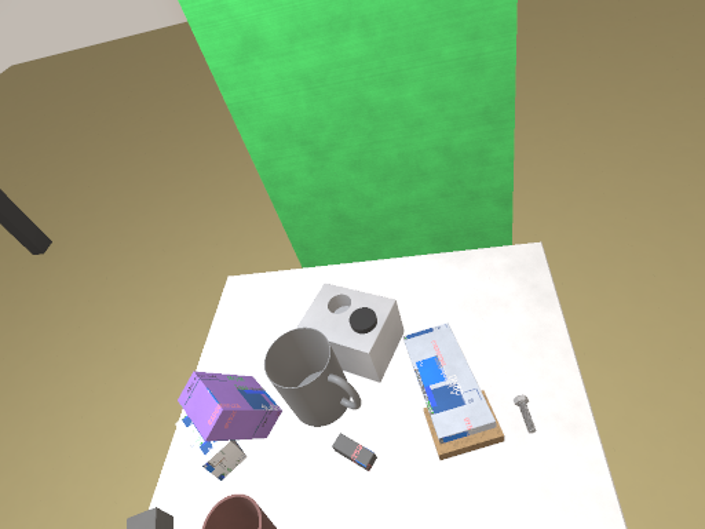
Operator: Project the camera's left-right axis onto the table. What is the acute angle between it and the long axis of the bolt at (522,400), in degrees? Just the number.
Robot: 86
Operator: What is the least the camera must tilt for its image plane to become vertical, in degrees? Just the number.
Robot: 45
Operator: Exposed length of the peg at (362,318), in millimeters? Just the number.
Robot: 10
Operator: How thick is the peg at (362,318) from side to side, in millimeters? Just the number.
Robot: 38
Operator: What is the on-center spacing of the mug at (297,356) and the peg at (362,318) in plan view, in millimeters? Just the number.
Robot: 102
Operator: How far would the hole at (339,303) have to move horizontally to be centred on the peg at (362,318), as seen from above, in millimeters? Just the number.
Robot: 53
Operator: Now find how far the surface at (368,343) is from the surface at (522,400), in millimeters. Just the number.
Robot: 205
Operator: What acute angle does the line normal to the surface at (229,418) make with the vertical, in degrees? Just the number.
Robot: 90
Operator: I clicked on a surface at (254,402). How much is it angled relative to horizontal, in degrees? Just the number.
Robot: 58
